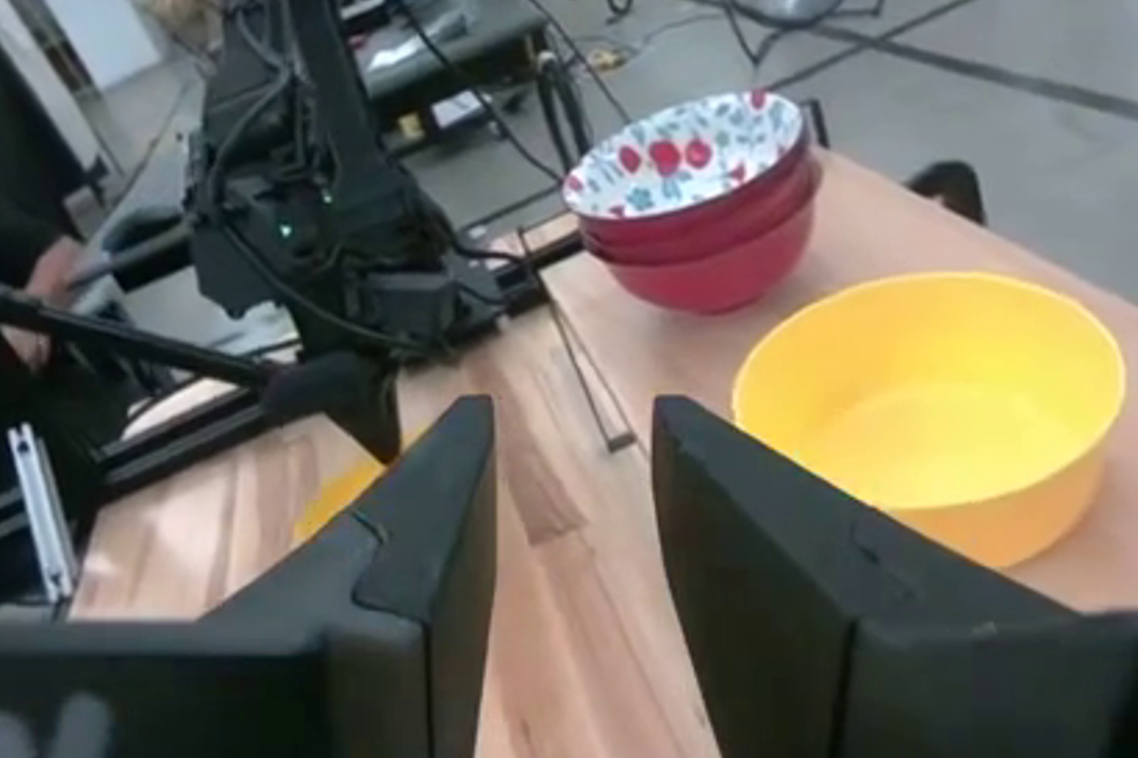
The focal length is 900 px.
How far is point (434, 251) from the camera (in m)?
0.804
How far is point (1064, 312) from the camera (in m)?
0.293
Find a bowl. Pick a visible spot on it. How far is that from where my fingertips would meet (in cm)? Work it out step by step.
Where the fingertips would meet: pixel (574, 425), depth ≈ 10.9 cm
Bowl: pixel (931, 387), depth ≈ 34.1 cm
Ahead = object depth - fingertip depth = 34.1 - 10.9 = 23.2 cm
Right of the fingertips ≈ 15.8 cm
Down from the fingertips ≈ 2.5 cm
Total distance = √(ahead² + right² + down²) = √(23.2² + 15.8² + 2.5²) = 28.2 cm
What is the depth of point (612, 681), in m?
0.471
